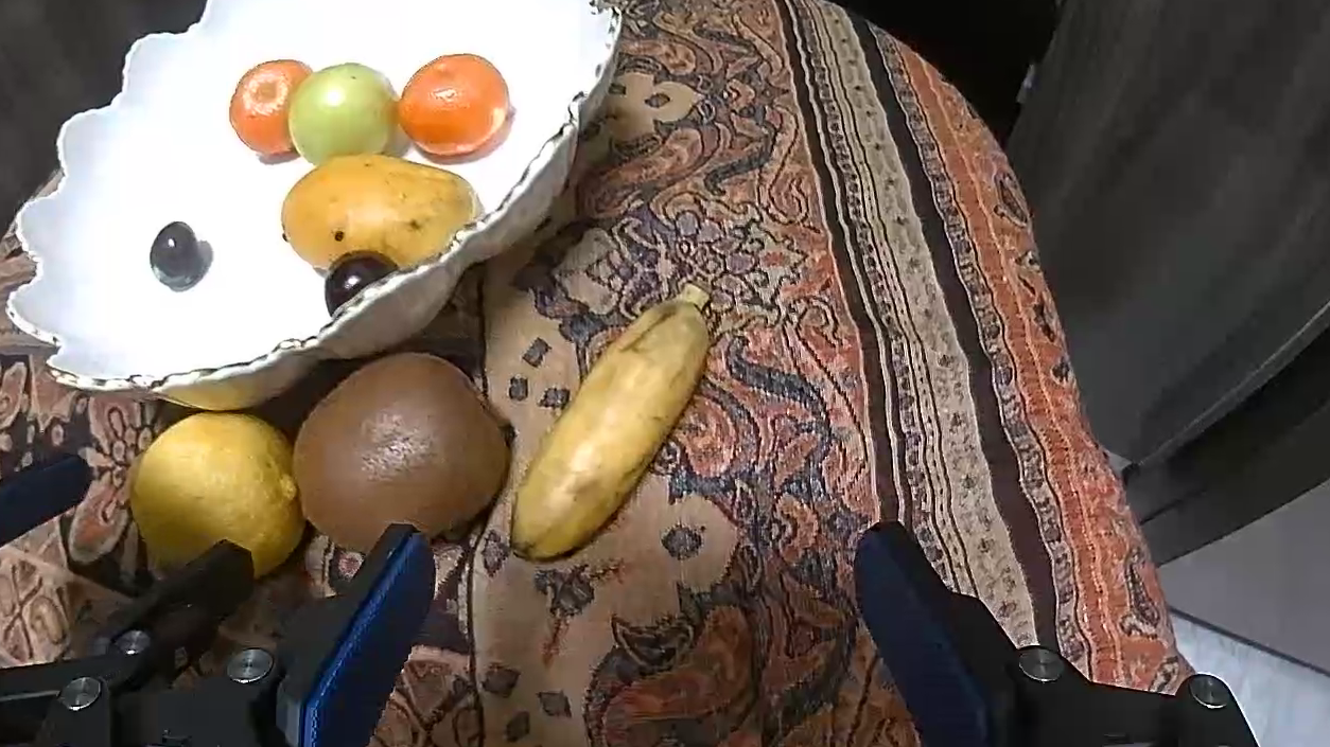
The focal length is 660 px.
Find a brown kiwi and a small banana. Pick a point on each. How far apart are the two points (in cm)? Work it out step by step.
Brown kiwi: at (406, 444), depth ≈ 16.1 cm
Small banana: at (594, 454), depth ≈ 17.6 cm
Difference in the image plane ≈ 4.8 cm
Depth difference = 17.6 − 16.1 = 1.5 cm
Straight-line distance = √(difference in the image plane² + depth difference²) = √(4.8² + 1.5²) = 5.0 cm
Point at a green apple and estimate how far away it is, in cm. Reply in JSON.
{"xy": [347, 104], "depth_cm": 23.1}
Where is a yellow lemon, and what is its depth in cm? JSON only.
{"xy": [217, 477], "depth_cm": 15.1}
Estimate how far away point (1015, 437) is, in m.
0.192
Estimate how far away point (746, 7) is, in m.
0.324
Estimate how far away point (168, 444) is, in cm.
15.5
